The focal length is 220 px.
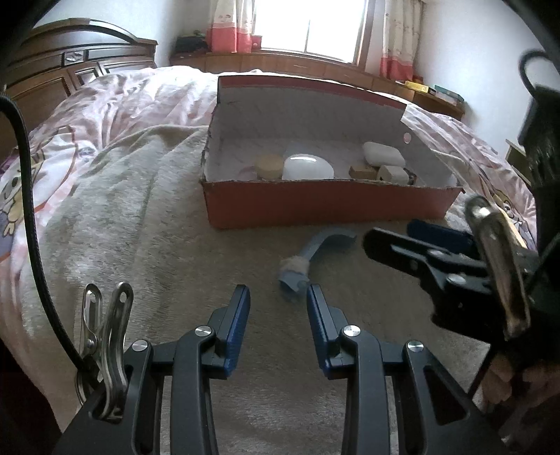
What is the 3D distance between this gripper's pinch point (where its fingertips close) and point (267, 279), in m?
0.022

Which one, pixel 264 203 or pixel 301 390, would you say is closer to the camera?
pixel 301 390

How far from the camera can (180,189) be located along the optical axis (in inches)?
7.50

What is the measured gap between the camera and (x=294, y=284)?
0.131 meters

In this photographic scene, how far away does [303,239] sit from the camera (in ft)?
0.570

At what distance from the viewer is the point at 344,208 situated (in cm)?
17.4

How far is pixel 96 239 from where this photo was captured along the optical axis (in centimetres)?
13.0

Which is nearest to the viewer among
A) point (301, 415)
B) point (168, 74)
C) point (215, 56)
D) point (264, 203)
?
point (301, 415)

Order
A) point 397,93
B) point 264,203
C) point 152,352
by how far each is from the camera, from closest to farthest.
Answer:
point 152,352
point 264,203
point 397,93

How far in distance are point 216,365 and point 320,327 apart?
0.044 metres

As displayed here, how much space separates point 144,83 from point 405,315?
2.798ft

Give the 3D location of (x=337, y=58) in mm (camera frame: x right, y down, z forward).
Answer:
(745, -2317, 2025)

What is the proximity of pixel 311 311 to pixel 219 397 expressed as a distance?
0.250 ft

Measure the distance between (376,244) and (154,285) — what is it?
0.145 metres

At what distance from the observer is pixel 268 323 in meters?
0.130

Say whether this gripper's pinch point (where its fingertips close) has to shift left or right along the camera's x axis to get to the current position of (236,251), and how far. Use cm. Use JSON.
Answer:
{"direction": "left", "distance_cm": 3.3}

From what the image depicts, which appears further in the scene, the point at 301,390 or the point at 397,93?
the point at 397,93

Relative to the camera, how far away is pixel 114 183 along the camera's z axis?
175mm

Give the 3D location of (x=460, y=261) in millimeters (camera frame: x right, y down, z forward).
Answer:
(82, 12, 72)

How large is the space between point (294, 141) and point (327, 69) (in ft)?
7.608

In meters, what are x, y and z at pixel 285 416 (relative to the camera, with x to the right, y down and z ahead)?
(0.003, 0.105, 0.093)

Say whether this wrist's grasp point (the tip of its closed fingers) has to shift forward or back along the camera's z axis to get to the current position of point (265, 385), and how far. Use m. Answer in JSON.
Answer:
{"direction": "back", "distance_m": 0.026}

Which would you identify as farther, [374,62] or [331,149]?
[374,62]

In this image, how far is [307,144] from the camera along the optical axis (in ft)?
0.897

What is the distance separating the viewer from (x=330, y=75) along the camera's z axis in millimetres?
1838

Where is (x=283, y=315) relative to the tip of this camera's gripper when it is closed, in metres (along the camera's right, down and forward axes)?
(0.002, 0.017, 0.005)

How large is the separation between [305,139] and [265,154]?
0.078 meters
